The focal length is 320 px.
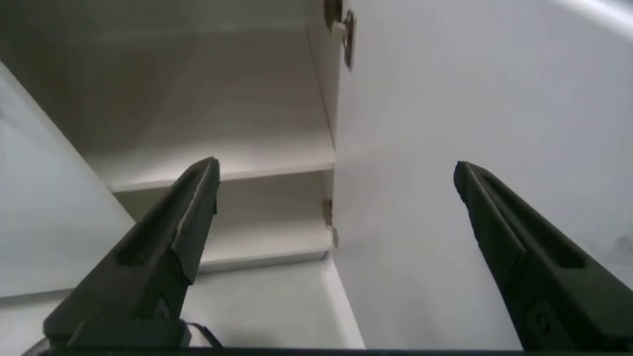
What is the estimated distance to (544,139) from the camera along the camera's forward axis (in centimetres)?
14.3

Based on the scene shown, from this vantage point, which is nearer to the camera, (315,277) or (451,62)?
(451,62)

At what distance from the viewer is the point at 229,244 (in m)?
0.731

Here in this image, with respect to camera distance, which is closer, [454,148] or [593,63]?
[593,63]

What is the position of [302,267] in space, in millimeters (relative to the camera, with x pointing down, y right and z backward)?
(225, -26, -803)

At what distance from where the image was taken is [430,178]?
250 millimetres

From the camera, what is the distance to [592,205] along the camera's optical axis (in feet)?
0.419

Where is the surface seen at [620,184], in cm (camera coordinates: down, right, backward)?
(0.3, 11.3, -11.6)

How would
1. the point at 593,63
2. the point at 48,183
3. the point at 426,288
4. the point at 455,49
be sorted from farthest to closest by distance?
the point at 48,183, the point at 426,288, the point at 455,49, the point at 593,63

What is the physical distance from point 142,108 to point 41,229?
10.92 inches

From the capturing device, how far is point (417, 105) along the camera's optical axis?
0.793 feet

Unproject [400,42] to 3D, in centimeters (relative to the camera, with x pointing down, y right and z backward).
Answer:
(-10.4, 6.7, -24.5)

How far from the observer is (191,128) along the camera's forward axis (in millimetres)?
571

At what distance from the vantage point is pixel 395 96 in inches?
10.85

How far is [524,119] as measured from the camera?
15.1 centimetres

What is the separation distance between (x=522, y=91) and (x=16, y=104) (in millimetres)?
493

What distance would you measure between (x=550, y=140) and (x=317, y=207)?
2.129 ft

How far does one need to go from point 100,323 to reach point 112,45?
2.746 ft

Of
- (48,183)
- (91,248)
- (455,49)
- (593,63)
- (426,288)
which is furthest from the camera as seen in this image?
(91,248)

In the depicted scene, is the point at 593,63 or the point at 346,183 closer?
the point at 593,63

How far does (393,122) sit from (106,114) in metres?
0.550

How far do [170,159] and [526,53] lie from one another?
50.7 centimetres

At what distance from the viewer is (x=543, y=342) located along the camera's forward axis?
0.249 feet
